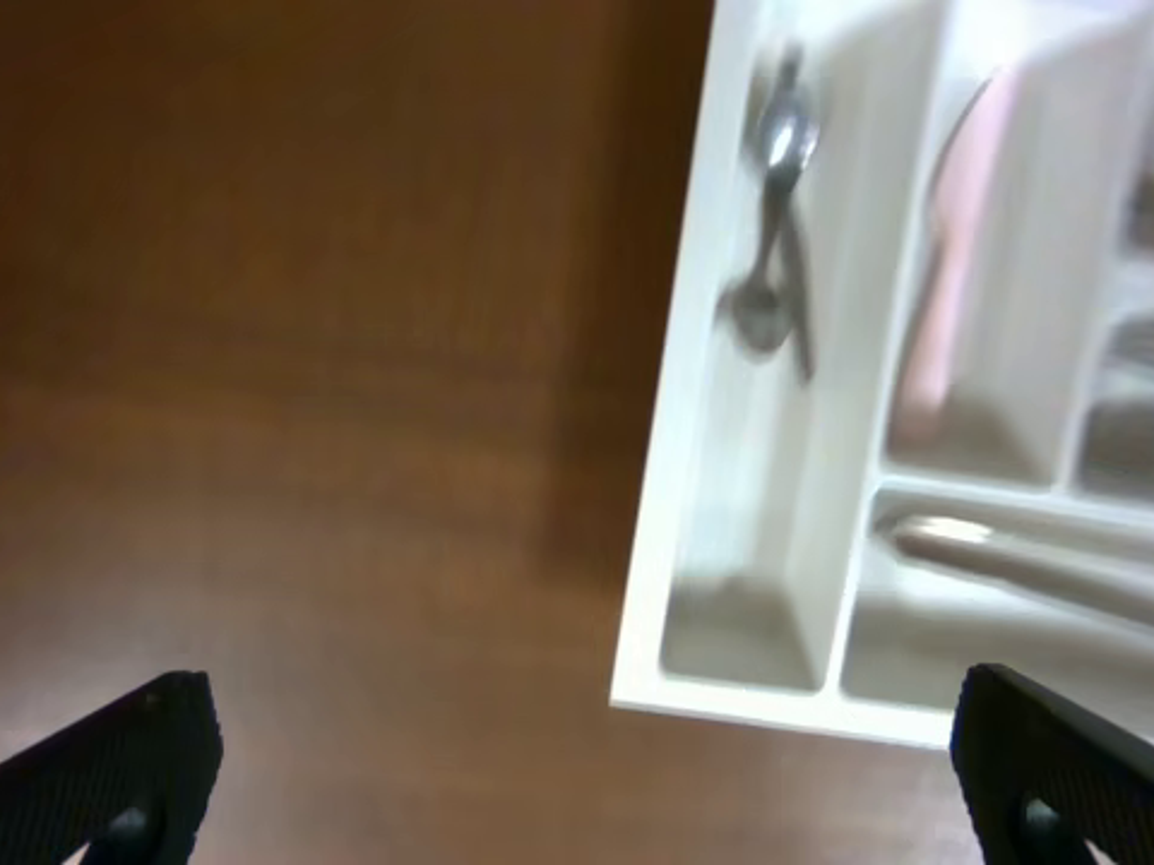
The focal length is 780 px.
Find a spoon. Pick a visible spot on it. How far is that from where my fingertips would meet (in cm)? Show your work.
Where the fingertips would meet: pixel (584, 710), depth ≈ 9.5 cm
Spoon: pixel (784, 135), depth ≈ 34.5 cm
Ahead = object depth - fingertip depth = 34.5 - 9.5 = 25.0 cm
Right of the fingertips ≈ 8.6 cm
Down from the fingertips ≈ -16.6 cm
Straight-line distance = √(ahead² + right² + down²) = √(25.0² + 8.6² + (-16.6)²) = 31.2 cm
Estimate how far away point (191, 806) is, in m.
0.091
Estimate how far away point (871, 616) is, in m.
0.371
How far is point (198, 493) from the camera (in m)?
0.372
